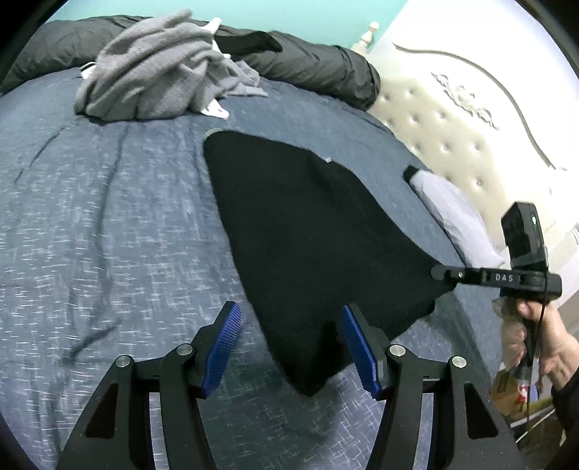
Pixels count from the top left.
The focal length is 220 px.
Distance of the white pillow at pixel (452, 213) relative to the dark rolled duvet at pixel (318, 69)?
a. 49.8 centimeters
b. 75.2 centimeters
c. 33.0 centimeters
b. 75.2 centimeters
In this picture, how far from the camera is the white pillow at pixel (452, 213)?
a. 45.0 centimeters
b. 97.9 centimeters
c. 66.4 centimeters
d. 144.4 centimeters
a. 45.0 centimeters
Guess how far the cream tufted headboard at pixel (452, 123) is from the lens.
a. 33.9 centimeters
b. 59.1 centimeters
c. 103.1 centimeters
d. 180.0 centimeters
b. 59.1 centimeters
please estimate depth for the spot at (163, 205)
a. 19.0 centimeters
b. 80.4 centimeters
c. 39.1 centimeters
a. 19.0 centimeters
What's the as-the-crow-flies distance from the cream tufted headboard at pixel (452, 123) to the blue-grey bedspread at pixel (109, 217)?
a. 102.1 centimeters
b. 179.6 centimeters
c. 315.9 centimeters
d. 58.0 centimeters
a. 102.1 centimeters
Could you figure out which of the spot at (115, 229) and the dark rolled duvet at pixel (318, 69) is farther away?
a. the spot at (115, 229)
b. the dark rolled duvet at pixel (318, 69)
b. the dark rolled duvet at pixel (318, 69)
